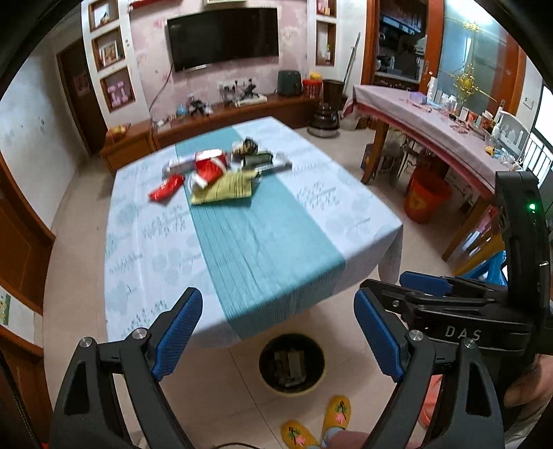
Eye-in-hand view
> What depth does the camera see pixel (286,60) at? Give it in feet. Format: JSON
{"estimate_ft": 5.9}
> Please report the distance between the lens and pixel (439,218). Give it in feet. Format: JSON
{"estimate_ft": 4.3}
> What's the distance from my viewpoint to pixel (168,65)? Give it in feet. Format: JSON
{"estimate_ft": 4.4}
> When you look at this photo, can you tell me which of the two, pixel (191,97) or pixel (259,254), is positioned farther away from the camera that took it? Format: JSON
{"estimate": "pixel (191,97)"}
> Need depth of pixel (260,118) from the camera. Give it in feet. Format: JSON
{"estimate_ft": 6.1}
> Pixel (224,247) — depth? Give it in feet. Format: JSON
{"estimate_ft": 1.3}
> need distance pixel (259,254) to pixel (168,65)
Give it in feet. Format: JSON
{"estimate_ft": 6.9}
